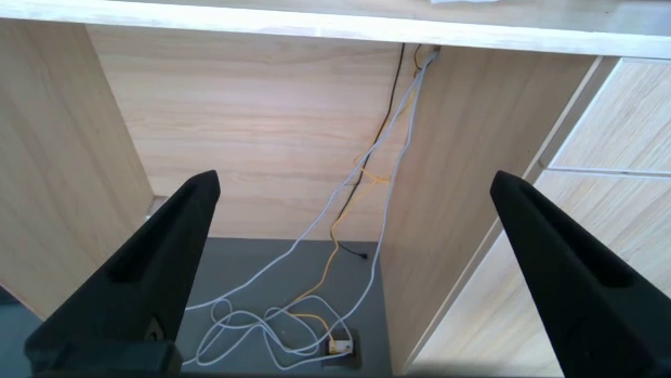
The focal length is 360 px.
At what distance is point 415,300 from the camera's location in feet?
2.812

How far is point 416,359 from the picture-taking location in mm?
833

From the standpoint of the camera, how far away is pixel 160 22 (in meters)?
0.262

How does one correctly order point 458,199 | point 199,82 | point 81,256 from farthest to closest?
point 199,82
point 81,256
point 458,199

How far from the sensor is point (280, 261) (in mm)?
1248

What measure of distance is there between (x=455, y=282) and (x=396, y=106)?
18.41 inches

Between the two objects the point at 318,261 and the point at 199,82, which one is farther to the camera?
the point at 318,261

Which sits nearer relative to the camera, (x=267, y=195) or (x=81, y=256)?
(x=81, y=256)

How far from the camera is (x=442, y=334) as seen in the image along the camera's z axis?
71.9 cm

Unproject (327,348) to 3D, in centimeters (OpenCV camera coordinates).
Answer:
(-2.3, 47.3, 106.9)

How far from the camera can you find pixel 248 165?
1.068 meters

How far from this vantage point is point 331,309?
1142 mm

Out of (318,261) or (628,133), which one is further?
(318,261)

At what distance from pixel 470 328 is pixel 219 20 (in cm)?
67.0

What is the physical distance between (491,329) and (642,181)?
397mm

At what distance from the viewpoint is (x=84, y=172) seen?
79.2cm

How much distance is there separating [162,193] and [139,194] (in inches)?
4.70

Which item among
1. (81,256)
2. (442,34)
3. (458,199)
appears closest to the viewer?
(442,34)

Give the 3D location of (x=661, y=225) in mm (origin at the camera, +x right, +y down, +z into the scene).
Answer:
(389, 44, 438)

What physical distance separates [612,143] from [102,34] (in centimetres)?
95.7

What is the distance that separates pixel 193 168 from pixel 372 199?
0.558 metres

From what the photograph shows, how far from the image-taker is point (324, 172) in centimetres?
108.7

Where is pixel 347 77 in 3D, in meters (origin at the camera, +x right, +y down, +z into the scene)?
(0.030, -0.265, 0.875)
